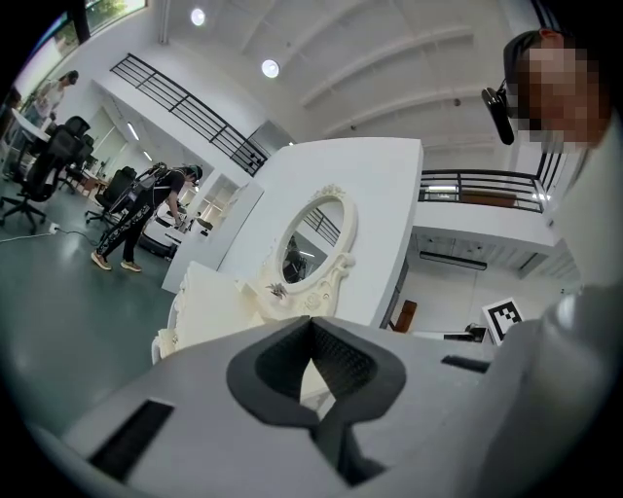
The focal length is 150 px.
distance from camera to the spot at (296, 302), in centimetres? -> 64.4 cm
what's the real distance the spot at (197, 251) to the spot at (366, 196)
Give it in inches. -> 78.4 in
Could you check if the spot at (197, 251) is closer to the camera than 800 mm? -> No
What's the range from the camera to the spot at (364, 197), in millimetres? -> 748 mm
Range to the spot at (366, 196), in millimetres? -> 741 mm
